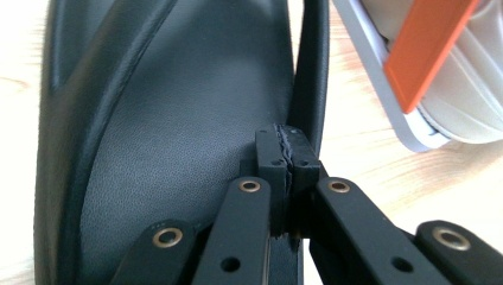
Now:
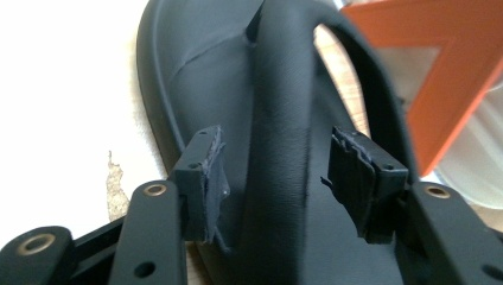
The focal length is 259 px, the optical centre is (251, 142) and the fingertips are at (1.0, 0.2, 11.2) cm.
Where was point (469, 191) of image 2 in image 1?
[448, 125]
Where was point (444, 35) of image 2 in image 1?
out of view
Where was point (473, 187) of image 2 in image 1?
[453, 120]
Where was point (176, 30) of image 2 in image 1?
out of view
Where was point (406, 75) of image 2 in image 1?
[389, 11]
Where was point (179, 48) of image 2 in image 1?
out of view
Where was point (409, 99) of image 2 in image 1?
[393, 36]
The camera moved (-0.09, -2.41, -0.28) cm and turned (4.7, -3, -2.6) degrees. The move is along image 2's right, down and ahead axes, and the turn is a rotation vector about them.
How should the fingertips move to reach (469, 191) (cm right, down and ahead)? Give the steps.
Same point in image 1: (448, 125)
Lens distortion: small
Corrected for the turn = (448, 125) rotated by (-4.7, 3, 2.6) degrees = (470, 156)
Disparity in y = 156 - 191 = -35 px
Pixels from centre = 156 - 142 = 14 px
Depth = (focal length · move down - pixels from centre · move ahead) / disparity = (259 · (-2.41) - 14 · (-0.28)) / (-35) = (-624.19 - (-3.92)) / (-35) = -620.27 / (-35) = 17.7 cm
Right of the camera ≈ 15.1 cm
Down from the camera ≈ 3.4 cm
Offset = (right, down, depth) - fingertips = (15.1, 3.4, 17.7) - (1.0, 0.2, 11.2) = (14.1, 3.2, 6.5) cm
Between the fingers? no
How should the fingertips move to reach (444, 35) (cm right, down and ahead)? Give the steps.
Same point in image 1: out of view, so can't triangulate
Depth by eye ≈ 14.9 cm
Right of the camera ≈ 11.2 cm
Down from the camera ≈ -6.3 cm
Offset = (right, down, depth) - fingertips = (11.2, -6.3, 14.9) - (1.0, 0.2, 11.2) = (10.2, -6.5, 3.7) cm
Between the fingers? no
